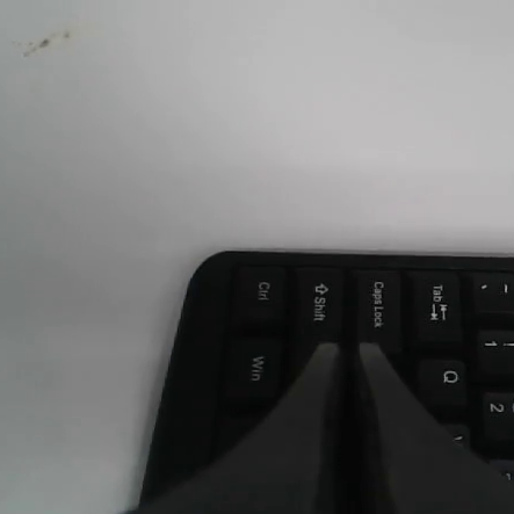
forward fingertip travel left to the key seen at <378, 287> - 2.7 inches
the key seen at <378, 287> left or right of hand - Right
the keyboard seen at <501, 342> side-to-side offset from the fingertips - Right: 1.9 inches
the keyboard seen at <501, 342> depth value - 7.0 inches
